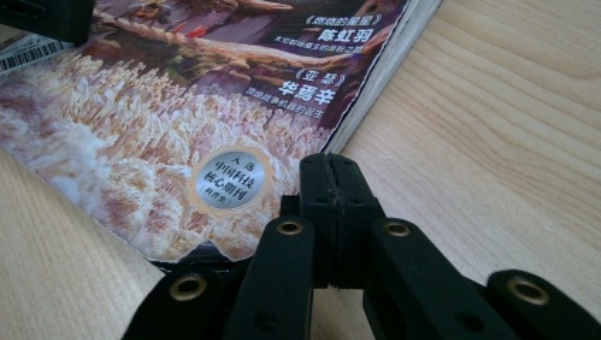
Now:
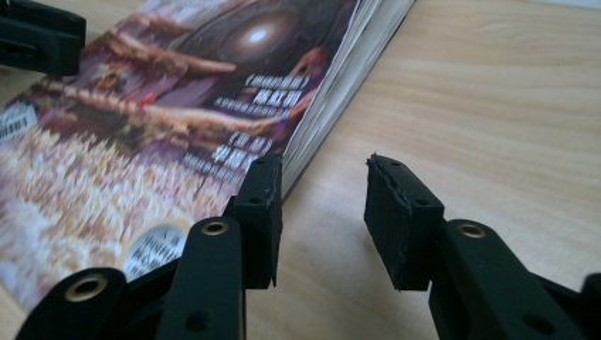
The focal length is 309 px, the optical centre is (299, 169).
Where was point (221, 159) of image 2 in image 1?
moved
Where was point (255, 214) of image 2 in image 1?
on the gripper
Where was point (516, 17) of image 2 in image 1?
out of view
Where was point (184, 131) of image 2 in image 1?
moved
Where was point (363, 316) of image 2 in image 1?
out of view
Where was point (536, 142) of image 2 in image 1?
out of view
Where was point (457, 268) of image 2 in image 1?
on the gripper
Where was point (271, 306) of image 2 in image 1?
out of view
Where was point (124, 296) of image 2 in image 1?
on the gripper
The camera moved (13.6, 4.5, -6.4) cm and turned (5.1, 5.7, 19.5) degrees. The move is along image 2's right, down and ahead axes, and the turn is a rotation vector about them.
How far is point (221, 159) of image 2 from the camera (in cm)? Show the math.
Same point in image 1: it moved, so can't triangulate
Depth by eye ≈ 13.1 cm
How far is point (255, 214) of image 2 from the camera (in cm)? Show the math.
Same point in image 1: it moves with the camera, so can't triangulate
Depth by eye ≈ 7.1 cm
